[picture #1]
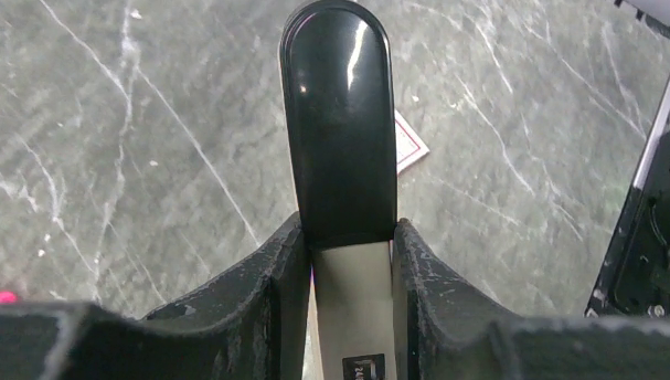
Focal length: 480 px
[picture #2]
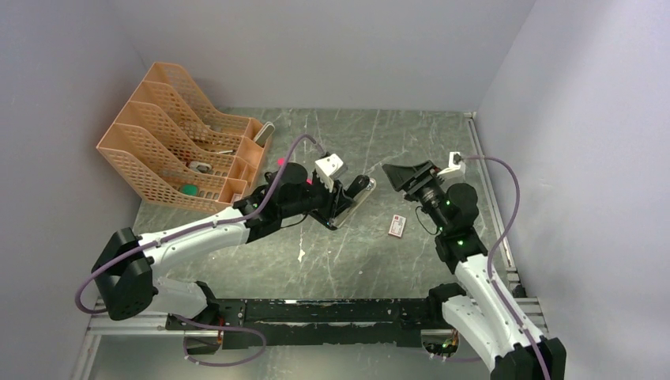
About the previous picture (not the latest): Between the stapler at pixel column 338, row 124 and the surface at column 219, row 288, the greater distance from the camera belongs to the stapler at pixel column 338, row 124.
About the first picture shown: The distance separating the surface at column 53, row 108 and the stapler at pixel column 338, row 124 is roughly 334 millimeters.
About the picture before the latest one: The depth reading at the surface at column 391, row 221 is 131 millimeters.
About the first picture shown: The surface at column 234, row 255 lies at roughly 353 millimeters from the camera.
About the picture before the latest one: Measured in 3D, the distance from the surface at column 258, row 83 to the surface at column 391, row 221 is 303 millimeters.
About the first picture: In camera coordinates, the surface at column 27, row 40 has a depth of 393 millimeters.
